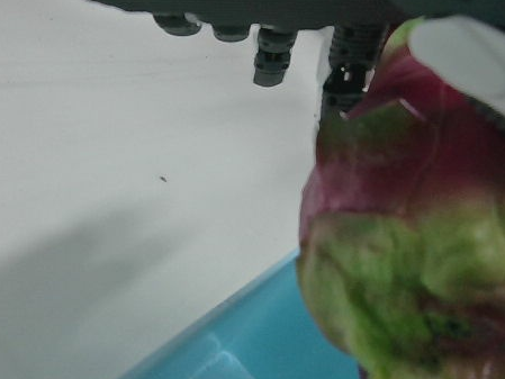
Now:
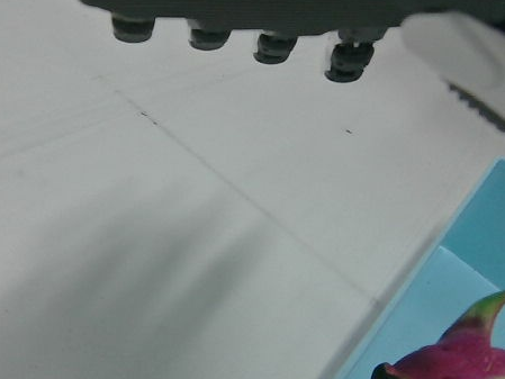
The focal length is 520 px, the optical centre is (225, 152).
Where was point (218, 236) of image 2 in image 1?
out of view
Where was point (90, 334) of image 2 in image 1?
out of view
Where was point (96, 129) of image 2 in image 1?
out of view
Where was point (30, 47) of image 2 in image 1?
out of view
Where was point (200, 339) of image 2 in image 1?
out of view
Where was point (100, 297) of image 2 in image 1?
out of view
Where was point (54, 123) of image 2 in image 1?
out of view
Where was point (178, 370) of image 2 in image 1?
out of view
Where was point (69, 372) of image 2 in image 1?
out of view
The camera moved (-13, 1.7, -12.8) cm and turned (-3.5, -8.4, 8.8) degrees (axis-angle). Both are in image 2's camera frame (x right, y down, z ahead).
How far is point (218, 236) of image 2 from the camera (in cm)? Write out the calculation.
Same point in image 1: out of view, so can't triangulate
Depth ≈ 39.4 cm
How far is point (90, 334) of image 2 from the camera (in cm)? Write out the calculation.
Same point in image 1: out of view, so can't triangulate
Depth ≈ 29.8 cm
